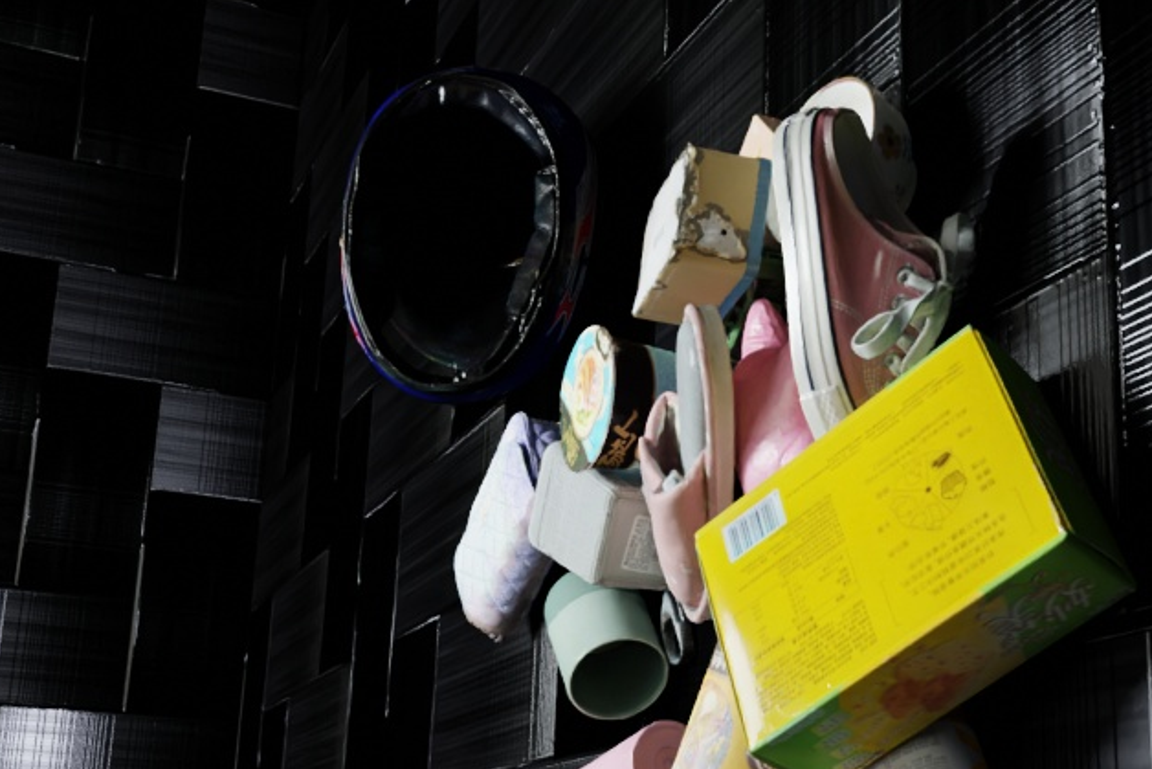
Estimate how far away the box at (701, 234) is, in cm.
115.9
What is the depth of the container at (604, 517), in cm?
129.9
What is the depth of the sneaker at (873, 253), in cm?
98.0
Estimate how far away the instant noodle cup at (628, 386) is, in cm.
125.8
